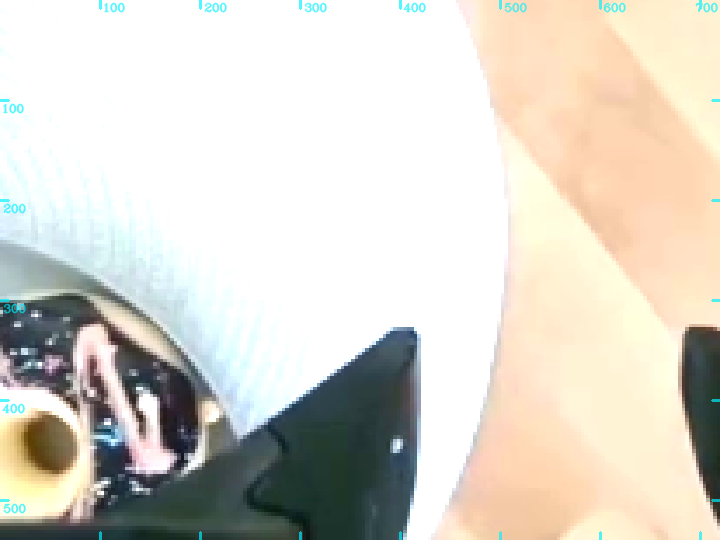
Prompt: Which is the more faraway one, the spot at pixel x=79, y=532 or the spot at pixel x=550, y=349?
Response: The spot at pixel x=550, y=349.

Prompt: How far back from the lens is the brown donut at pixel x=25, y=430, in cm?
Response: 21.1 centimetres.

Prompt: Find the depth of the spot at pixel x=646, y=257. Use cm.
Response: 22.3 centimetres.

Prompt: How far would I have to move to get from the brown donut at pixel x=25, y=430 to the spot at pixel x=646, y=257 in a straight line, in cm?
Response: 18.5 centimetres.

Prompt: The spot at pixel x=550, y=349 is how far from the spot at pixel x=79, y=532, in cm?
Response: 20.2 centimetres.

